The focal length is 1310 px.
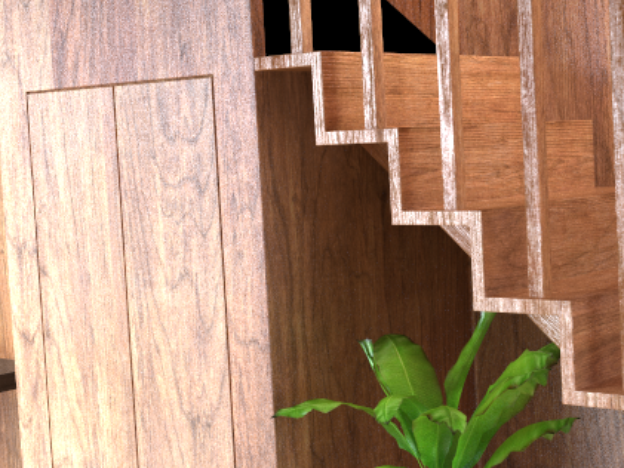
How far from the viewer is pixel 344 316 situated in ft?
10.8

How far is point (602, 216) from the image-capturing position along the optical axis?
3.02 m

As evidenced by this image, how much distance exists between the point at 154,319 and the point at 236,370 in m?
0.30

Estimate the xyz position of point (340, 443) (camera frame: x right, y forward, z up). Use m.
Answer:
(0.07, 3.27, -0.52)

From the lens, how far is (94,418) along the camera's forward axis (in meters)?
3.53

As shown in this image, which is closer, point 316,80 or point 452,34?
point 452,34

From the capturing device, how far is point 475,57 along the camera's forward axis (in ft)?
10.9

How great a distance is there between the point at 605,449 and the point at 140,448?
4.00 ft

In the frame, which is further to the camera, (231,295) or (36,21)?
(36,21)

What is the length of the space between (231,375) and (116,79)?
0.81 meters

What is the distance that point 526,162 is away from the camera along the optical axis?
261 centimetres

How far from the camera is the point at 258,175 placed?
305cm

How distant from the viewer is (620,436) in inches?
134

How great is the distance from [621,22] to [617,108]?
161mm

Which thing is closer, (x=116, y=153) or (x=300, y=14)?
(x=300, y=14)

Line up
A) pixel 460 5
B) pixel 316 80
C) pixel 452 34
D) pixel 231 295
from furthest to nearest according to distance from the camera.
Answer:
1. pixel 460 5
2. pixel 231 295
3. pixel 316 80
4. pixel 452 34

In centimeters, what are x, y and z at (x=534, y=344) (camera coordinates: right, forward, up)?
(61, 357, -30)

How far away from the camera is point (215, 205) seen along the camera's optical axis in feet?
10.3

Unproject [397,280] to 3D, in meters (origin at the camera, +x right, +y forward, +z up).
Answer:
(0.23, 3.44, -0.12)

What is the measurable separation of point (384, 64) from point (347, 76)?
0.14m

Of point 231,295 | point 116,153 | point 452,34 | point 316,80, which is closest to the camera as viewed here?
point 452,34

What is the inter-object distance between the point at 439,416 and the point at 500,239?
0.39 meters

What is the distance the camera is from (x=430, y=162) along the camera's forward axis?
2.86 metres
